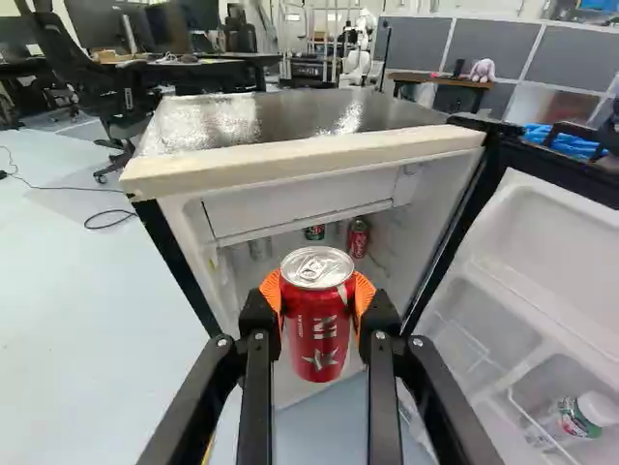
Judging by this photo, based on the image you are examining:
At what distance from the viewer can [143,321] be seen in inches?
37.69

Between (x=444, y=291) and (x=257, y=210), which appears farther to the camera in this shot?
(x=444, y=291)

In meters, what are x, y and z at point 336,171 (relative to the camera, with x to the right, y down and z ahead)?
(0.020, -0.080, 0.266)

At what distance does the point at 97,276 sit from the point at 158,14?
6.361 ft

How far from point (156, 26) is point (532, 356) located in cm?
271.6

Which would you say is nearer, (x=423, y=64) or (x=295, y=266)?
(x=295, y=266)

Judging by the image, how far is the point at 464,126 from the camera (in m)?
0.33

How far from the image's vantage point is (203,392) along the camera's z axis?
0.323 feet

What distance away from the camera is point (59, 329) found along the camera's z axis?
909 millimetres

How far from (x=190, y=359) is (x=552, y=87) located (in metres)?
4.08

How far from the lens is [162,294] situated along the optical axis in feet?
3.49

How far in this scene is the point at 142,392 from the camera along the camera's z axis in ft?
2.49

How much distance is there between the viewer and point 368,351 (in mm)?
121

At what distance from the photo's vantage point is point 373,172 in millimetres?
389

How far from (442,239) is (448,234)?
2.0 cm

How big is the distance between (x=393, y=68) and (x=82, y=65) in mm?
3053

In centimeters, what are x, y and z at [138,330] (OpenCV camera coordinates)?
(-72.8, 35.9, 92.5)

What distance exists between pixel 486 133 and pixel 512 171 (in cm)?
6.5

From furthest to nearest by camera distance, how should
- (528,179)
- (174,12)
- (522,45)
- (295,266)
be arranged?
(522,45), (174,12), (528,179), (295,266)

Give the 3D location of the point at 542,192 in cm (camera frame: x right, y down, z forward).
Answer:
(27.4, -6.1, 27.9)

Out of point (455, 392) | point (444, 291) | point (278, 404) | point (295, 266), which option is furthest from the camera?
point (278, 404)

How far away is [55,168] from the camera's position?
6.678ft
